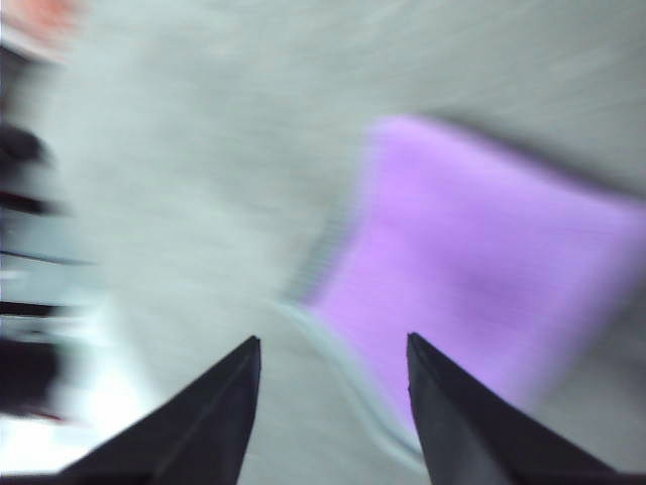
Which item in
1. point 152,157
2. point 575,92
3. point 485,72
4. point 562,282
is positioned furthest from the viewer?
point 152,157

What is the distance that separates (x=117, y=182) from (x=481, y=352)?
35.1 cm

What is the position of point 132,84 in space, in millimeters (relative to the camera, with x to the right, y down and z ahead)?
(-186, -147, 429)

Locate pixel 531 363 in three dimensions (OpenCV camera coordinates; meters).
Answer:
(0.078, 0.048, 0.179)

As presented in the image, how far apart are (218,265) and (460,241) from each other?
6.81 inches

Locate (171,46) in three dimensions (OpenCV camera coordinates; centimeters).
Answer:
(-14.0, -16.9, 40.0)

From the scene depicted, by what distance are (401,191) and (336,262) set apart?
5.2cm

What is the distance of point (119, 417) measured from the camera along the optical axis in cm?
33.8

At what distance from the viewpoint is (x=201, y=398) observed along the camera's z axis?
0.293 feet

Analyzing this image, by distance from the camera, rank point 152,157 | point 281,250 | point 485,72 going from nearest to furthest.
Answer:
point 485,72, point 281,250, point 152,157

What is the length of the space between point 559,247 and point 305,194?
14.7 cm

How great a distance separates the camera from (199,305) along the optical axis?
0.311 m

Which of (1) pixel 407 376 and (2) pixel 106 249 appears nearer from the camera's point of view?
(1) pixel 407 376

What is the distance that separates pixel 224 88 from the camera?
1.120ft

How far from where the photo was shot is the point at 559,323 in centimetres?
17.1

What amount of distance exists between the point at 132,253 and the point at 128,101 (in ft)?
0.501

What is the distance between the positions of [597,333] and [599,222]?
0.043m

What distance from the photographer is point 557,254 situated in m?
0.169

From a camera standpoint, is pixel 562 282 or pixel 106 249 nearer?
pixel 562 282

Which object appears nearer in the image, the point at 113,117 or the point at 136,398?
the point at 136,398

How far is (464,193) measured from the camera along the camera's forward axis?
198 mm

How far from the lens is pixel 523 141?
0.654 ft

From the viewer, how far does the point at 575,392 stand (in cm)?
17.3
